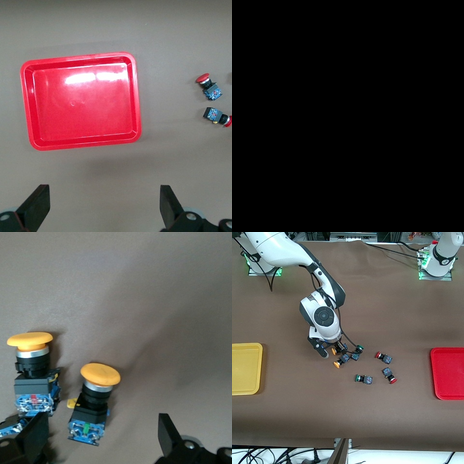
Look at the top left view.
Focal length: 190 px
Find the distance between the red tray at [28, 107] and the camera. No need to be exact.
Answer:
Approx. 543 mm.
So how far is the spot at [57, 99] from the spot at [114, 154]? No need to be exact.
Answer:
Approx. 243 mm.
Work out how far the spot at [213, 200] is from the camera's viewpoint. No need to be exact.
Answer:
Approx. 600 mm.
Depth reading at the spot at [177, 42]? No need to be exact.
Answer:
Approx. 557 mm.
